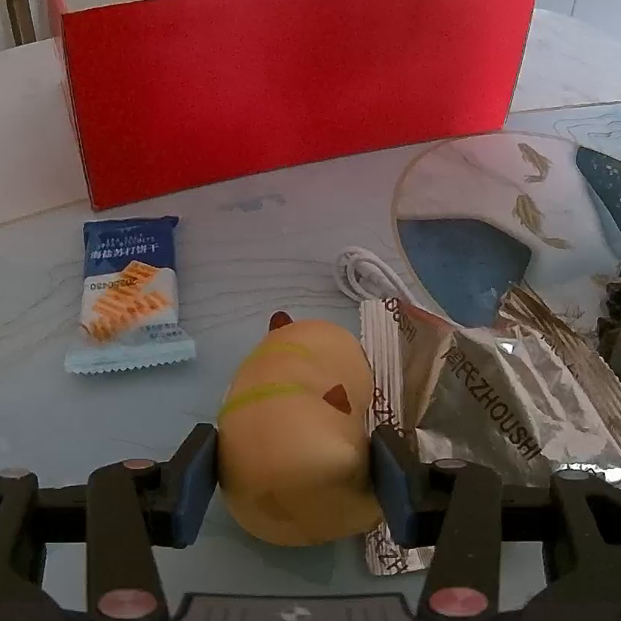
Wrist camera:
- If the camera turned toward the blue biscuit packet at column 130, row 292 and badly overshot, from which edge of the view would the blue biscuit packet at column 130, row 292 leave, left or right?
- Right.
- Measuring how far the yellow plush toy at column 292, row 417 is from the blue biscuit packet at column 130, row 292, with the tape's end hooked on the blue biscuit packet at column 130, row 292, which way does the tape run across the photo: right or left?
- Right.
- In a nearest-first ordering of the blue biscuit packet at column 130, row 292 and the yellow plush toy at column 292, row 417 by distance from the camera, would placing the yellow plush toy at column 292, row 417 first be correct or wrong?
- Correct.
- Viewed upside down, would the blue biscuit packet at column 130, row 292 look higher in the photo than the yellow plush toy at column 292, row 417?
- No.
